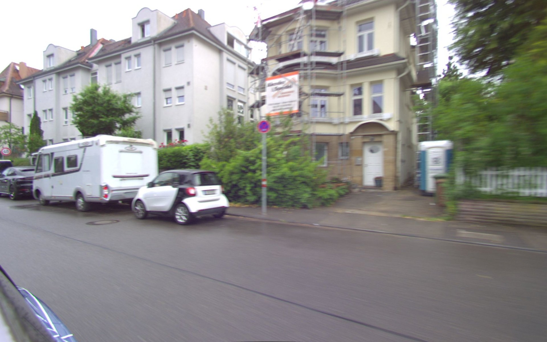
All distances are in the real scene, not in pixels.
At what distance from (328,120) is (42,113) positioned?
93.2ft

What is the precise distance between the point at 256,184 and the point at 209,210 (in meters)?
3.10

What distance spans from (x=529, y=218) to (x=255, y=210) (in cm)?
738

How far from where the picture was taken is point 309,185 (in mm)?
10547

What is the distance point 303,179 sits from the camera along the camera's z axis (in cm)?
1010

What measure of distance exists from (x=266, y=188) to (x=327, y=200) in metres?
2.32

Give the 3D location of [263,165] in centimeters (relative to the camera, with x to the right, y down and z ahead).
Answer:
(-22, -17, 1058)

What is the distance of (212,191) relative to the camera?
8.36 m

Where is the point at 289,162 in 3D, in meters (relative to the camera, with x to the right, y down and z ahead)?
(0.77, -0.26, 10.93)

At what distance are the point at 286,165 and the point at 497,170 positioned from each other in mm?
6007

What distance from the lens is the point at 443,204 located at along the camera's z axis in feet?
32.5

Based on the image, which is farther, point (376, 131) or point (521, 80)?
point (376, 131)

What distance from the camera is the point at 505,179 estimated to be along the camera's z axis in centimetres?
724

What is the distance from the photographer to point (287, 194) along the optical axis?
10.3 metres

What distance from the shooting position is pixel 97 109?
56.2ft

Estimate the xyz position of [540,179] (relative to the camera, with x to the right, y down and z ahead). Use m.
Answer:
(6.58, 0.23, 6.91)

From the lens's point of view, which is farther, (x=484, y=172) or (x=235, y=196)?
(x=235, y=196)

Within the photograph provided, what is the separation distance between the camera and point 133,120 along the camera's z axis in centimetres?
1843

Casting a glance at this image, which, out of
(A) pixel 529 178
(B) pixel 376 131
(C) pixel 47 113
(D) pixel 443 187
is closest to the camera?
(A) pixel 529 178

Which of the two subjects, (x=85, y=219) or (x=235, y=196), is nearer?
(x=85, y=219)

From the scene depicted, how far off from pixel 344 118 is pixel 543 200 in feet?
31.0

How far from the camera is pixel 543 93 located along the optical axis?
661 cm

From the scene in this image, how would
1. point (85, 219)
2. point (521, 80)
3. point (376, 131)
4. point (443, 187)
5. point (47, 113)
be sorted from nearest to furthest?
point (521, 80), point (85, 219), point (443, 187), point (376, 131), point (47, 113)
